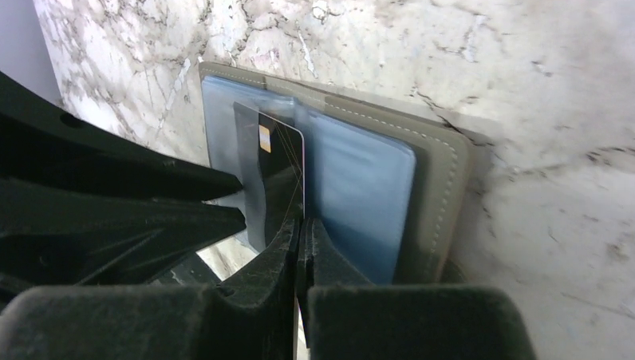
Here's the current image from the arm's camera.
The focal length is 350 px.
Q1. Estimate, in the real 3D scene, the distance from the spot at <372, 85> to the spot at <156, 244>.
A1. 117 millimetres.

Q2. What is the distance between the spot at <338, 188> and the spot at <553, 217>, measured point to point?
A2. 71 millimetres.

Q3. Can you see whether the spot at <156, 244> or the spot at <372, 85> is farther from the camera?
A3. The spot at <156, 244>.

